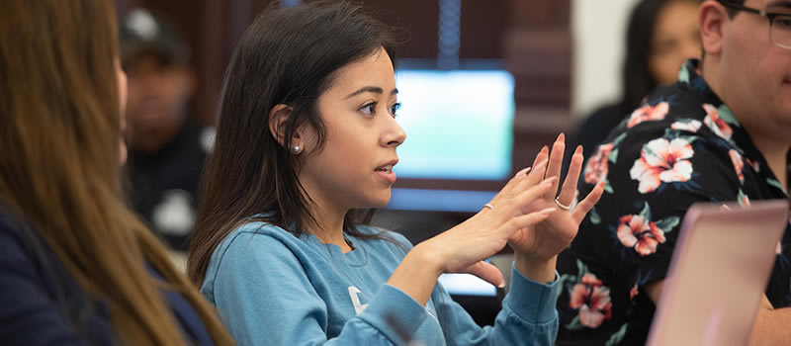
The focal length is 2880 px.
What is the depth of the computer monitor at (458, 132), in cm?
662.3
